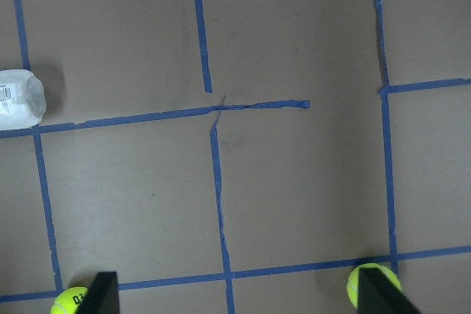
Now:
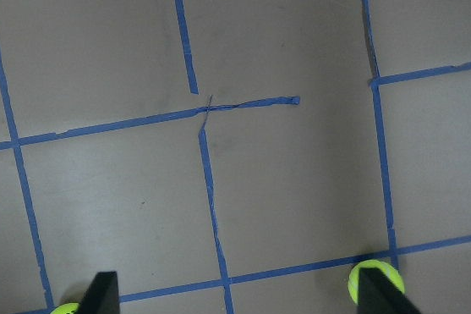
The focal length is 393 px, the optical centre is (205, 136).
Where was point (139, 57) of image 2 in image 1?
[157, 55]
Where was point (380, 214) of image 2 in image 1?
[382, 219]
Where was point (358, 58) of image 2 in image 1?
[368, 67]
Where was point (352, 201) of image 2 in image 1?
[355, 205]
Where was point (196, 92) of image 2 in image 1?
[210, 91]
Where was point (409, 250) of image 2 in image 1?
[409, 256]
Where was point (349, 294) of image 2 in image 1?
[348, 297]
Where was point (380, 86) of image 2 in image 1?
[390, 95]
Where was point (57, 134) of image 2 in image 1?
[76, 124]
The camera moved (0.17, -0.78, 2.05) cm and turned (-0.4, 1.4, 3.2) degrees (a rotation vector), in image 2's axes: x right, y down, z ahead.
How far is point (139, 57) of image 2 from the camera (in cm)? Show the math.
In image 1: (157, 55)
Lens distortion: small
With the camera's turn undone = (157, 55) rotated by (0.4, -1.4, -3.2) degrees = (143, 55)
Parallax in x = 143 − 139 = 4 px, too small to triangulate
Estimated depth ≈ 51.2 cm
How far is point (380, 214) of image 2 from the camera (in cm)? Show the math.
In image 1: (382, 219)
Lens distortion: small
With the camera's turn undone = (382, 219) rotated by (0.4, -1.4, -3.2) degrees = (375, 206)
Parallax in y = 206 − 214 = -8 px, too small to triangulate
Estimated depth ≈ 54.5 cm
